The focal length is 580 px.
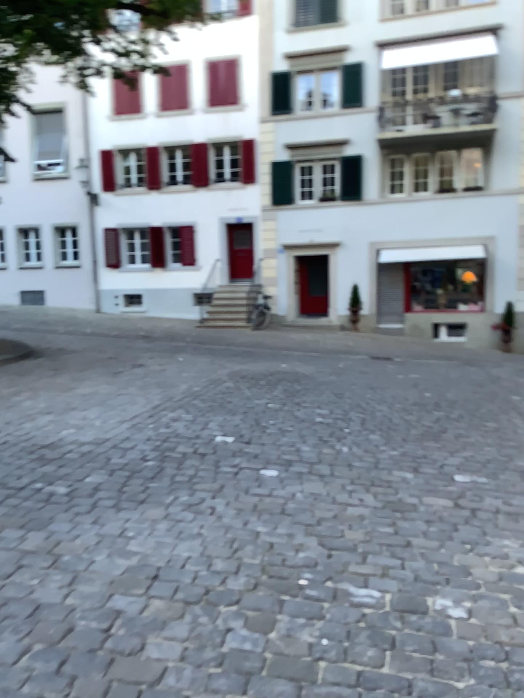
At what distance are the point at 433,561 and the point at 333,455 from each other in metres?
1.77

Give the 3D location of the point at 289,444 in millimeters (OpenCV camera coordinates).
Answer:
(234, 851, 4770)

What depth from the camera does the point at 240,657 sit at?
2039mm

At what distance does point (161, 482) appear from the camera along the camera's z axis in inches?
149

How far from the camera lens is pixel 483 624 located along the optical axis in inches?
88.8

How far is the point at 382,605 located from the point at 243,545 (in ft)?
2.60

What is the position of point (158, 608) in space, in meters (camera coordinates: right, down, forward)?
(-0.41, 1.07, 2.32)

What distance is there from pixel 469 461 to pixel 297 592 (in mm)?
2411

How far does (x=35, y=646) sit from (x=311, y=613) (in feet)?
3.39

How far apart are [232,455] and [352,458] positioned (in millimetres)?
923

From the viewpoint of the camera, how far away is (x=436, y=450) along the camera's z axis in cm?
468

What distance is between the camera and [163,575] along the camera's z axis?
2582 mm

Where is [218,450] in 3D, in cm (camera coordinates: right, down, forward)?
(-34, 86, 457)

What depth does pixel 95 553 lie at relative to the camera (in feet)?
9.08

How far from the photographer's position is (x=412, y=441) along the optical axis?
4.89 meters

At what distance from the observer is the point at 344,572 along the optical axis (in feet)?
8.67

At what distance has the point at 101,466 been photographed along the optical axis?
4.06 m
